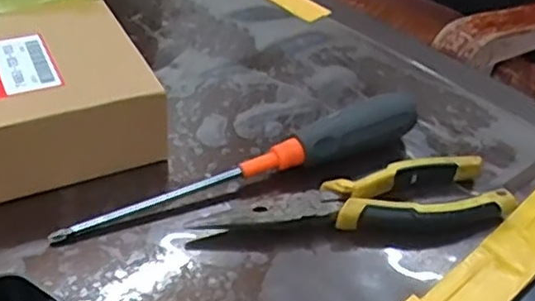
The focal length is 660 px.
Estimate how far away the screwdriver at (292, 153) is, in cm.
41.3
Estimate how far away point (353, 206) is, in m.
0.391
